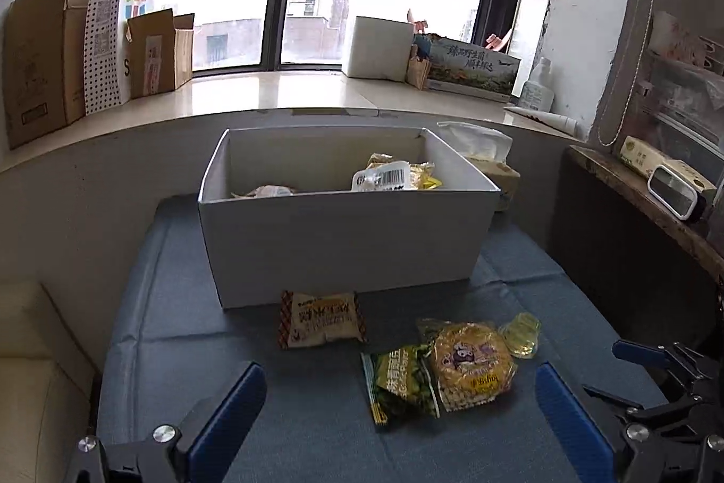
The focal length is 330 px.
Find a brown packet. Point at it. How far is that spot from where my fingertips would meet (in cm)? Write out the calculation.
Where the fingertips would meet: pixel (402, 353), depth ≈ 13.1 cm
Brown packet: pixel (320, 317), depth ≈ 28.5 cm
Forward = object depth − fingertip depth = 28.5 − 13.1 = 15.4 cm
Right of the fingertips ≈ -7.4 cm
Down from the fingertips ≈ 0.9 cm
Total distance = √(forward² + right² + down²) = √(15.4² + (-7.4)² + 0.9²) = 17.1 cm
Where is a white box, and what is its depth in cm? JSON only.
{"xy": [345, 240], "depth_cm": 29.0}
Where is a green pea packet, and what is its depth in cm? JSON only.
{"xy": [400, 386], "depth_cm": 23.8}
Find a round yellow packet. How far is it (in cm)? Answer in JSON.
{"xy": [469, 363], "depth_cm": 27.3}
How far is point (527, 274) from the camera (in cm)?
42.0
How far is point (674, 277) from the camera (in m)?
0.823
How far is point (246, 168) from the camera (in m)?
0.396
